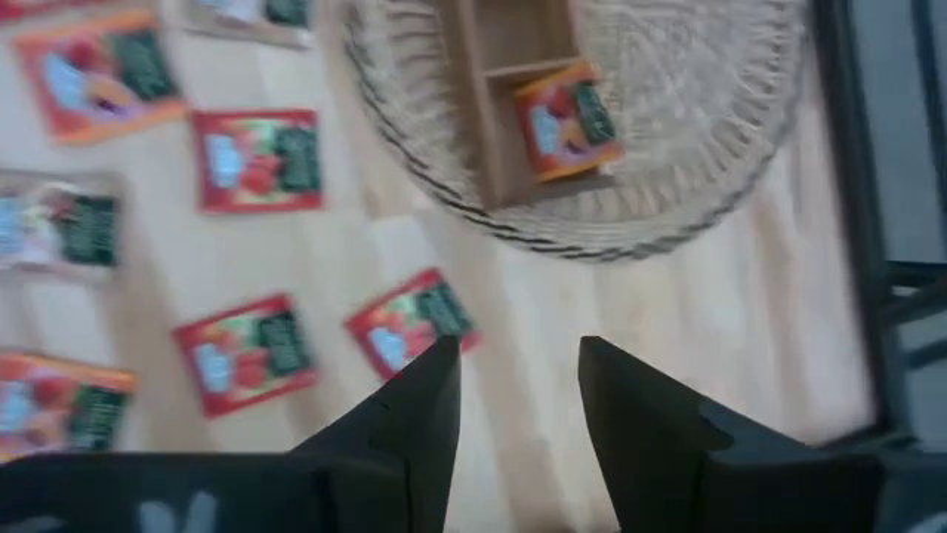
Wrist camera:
> Tell me which of the basket @ (696, 163) and the orange sachet @ (565, 122) is more distant from the lens.
the basket
> Tell me the width of the orange sachet @ (565, 122) in the real world.
approx. 5.2 centimeters
